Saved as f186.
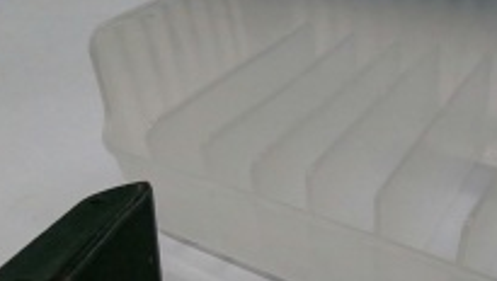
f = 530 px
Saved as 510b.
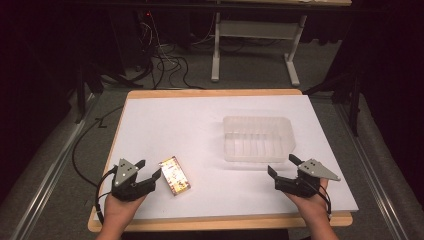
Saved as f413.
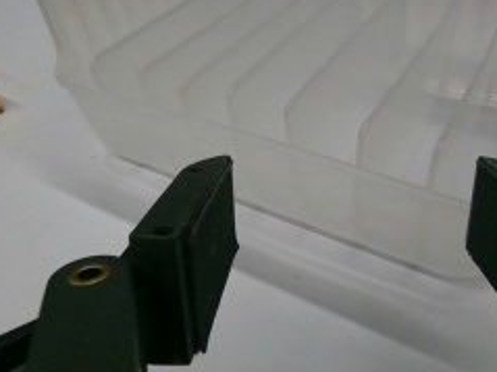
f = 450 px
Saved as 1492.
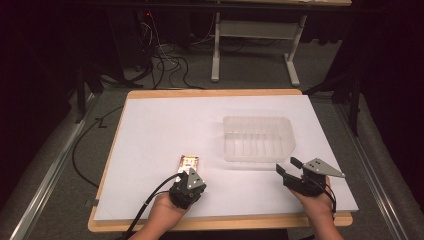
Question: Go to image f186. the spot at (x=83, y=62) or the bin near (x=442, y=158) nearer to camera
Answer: The bin near (x=442, y=158).

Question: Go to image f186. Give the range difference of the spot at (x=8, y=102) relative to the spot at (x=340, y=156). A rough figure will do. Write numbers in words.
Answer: Eight inches.

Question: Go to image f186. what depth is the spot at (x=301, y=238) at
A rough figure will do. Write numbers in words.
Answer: Seven inches.

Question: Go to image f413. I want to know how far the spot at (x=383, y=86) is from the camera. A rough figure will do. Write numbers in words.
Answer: Nine inches.

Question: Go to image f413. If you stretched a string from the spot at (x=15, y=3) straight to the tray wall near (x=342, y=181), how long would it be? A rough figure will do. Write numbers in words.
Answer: Sixteen inches.

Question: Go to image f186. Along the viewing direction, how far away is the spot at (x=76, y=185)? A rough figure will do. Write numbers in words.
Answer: Twelve inches.

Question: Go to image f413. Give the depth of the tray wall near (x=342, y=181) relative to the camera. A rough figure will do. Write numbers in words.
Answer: Six inches.

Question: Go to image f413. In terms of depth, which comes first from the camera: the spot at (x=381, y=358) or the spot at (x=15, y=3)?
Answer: The spot at (x=381, y=358).

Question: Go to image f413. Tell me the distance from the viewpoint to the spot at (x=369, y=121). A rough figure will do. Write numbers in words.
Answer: Six inches.

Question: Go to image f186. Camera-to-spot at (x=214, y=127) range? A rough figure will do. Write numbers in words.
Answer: Ten inches.

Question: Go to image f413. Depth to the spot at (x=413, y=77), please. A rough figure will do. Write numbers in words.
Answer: Seven inches.

